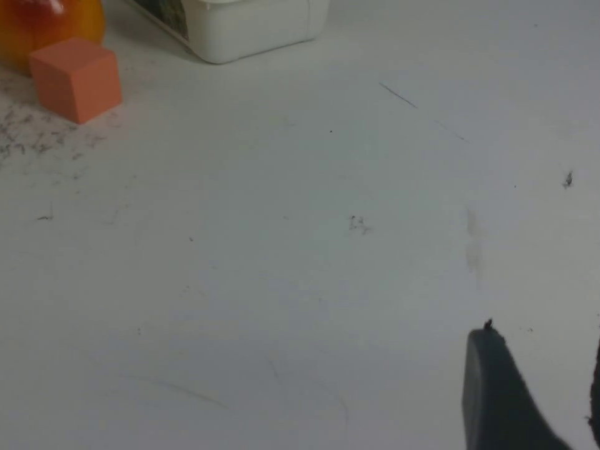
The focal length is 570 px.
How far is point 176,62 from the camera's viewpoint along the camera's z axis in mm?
432

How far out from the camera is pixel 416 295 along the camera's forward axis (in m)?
0.278

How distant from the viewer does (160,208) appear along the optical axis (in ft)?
1.023

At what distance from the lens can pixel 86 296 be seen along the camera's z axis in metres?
0.265

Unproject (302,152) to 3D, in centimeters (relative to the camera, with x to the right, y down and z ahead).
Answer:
(0.2, -4.6, 35.8)

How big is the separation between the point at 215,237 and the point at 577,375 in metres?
0.186

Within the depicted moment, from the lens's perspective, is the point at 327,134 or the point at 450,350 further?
the point at 327,134

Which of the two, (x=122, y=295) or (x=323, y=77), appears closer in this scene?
(x=122, y=295)

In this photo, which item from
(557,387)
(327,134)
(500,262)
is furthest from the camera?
(327,134)

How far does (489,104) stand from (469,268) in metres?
0.174

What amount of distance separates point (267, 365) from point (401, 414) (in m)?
0.060

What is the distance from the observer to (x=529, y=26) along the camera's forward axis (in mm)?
526

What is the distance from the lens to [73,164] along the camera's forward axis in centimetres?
33.5

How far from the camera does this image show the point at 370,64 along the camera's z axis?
1.477 feet

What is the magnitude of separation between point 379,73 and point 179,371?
292mm

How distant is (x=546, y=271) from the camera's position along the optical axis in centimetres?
29.5

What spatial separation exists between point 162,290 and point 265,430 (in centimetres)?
8.5

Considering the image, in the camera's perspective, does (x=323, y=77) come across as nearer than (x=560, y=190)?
No

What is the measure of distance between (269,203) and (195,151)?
6.5cm

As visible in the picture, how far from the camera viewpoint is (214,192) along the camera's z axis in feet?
1.064

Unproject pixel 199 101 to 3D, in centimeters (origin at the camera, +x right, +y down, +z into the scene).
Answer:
(-6.9, -8.4, 39.4)

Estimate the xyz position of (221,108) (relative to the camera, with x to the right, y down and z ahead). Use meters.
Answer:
(-0.053, -0.079, 0.389)

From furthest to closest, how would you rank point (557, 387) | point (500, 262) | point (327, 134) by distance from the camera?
point (327, 134)
point (500, 262)
point (557, 387)
